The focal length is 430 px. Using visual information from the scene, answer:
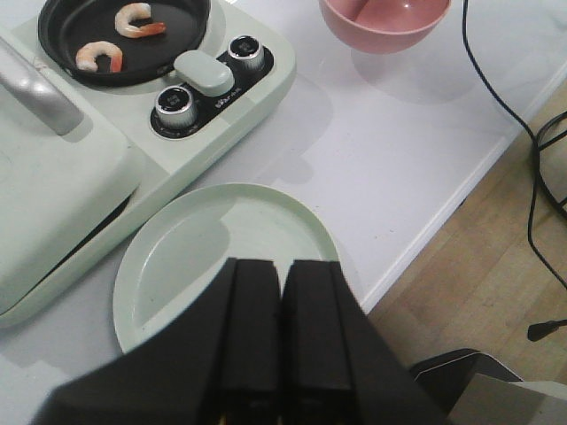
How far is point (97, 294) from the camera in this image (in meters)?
0.37

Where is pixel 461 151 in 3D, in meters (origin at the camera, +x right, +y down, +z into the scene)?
(0.172, -0.040, 0.425)

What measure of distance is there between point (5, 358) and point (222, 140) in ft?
0.81

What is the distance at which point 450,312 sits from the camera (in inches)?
45.39

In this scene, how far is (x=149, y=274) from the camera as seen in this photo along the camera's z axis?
367mm

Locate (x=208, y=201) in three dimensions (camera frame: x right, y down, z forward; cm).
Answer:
(-6.9, 0.8, 39.3)

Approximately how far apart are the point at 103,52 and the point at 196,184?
0.16 meters

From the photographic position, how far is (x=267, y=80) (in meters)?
0.40

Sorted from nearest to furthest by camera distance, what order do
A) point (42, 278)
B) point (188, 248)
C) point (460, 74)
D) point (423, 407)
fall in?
point (423, 407) < point (42, 278) < point (188, 248) < point (460, 74)

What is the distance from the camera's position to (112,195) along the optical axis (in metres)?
0.31

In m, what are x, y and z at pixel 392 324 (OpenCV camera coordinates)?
(0.284, 0.345, 1.142)

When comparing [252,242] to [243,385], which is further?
[252,242]

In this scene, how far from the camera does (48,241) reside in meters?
0.29

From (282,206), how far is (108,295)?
0.17 metres

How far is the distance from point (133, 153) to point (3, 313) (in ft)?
0.47

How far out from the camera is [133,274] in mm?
361

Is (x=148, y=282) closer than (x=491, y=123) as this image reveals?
Yes

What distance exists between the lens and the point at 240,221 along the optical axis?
1.280ft

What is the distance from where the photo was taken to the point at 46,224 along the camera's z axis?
29.0 cm

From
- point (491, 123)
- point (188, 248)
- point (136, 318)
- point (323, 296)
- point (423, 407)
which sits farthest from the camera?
point (491, 123)

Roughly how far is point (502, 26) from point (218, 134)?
1.202 ft

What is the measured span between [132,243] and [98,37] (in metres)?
0.22

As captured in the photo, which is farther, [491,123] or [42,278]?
[491,123]
